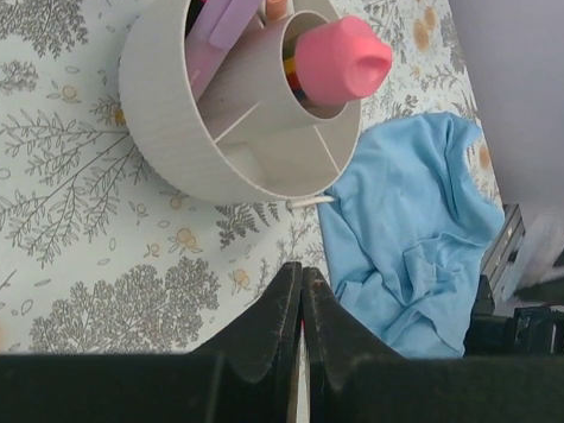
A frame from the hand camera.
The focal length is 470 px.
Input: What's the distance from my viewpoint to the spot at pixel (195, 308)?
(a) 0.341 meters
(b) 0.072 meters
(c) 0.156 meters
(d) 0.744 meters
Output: a
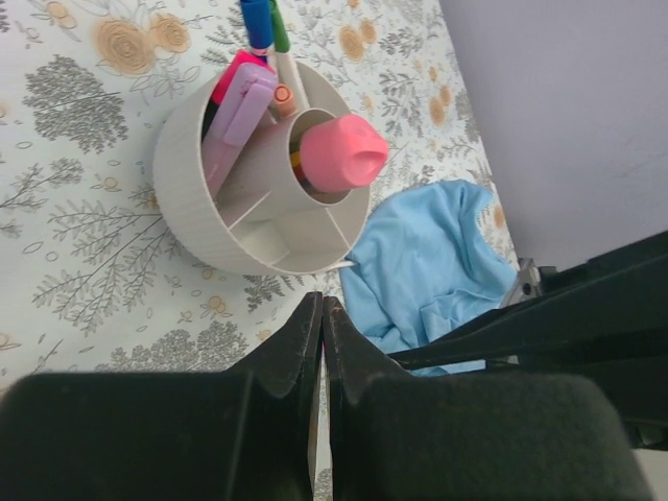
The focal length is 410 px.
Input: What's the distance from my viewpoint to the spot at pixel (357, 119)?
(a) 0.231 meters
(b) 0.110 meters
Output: a
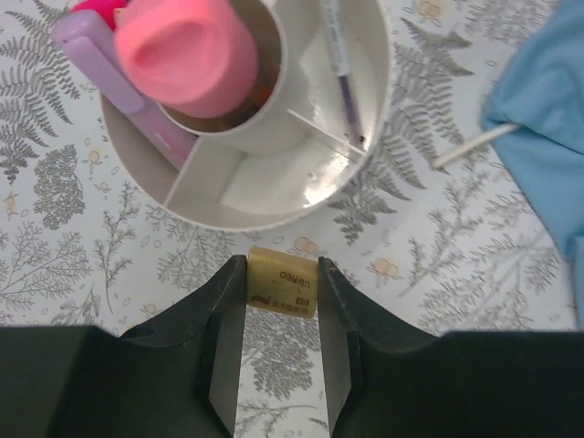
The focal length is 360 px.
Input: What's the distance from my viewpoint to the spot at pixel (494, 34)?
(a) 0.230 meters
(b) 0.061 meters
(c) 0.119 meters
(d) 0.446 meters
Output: a
